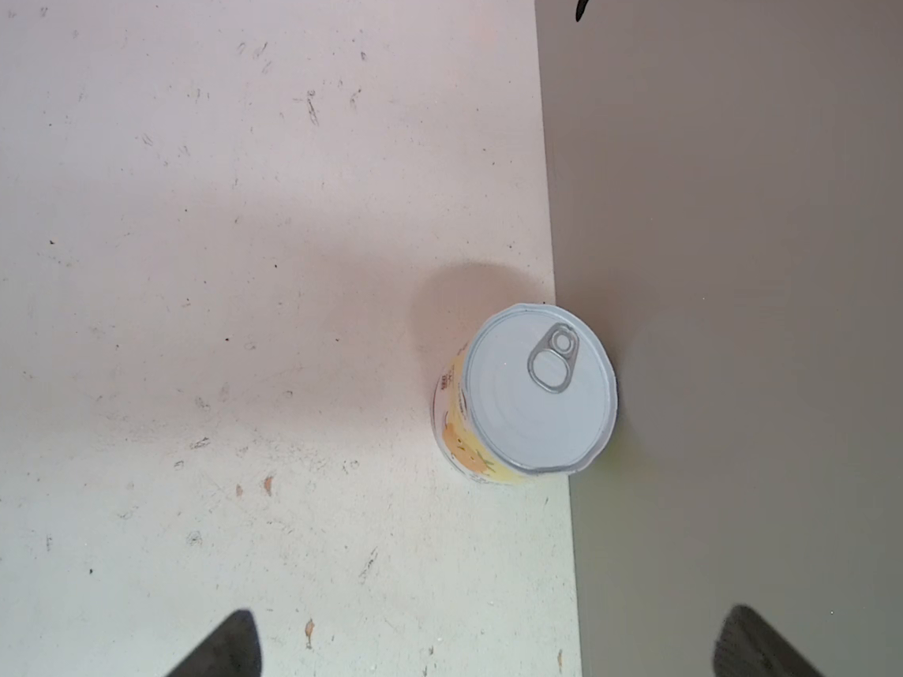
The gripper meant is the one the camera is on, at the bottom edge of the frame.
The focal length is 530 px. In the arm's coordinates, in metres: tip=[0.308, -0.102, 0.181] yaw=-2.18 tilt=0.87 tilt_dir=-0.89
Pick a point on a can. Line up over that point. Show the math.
Can: pixel (526, 394)
Spot straight below the gripper: (364, 592)
Gap right in the image: about 0.057 m
Gap up in the image: about 0.076 m
Image right, in the arm's axes = (cos(yaw), sin(yaw)) = (cos(-2.18), sin(-2.18)) = (-0.572, -0.820)
Image up, in the arm's axes = (-sin(yaw), cos(yaw)) = (0.820, -0.572)
Move = gap right * image right + gap up * image up = 0.057 * (-0.572, -0.820) + 0.076 * (0.820, -0.572) = (0.030, -0.090) m
Target = tip + move = (0.308, -0.102) + (0.030, -0.090) = (0.338, -0.192) m
Length of the move = sqrt(0.030^2 + (-0.090)^2) = 0.095 m
Lined up before moving (within 0.02 m)? 0.095 >= 0.02, so no
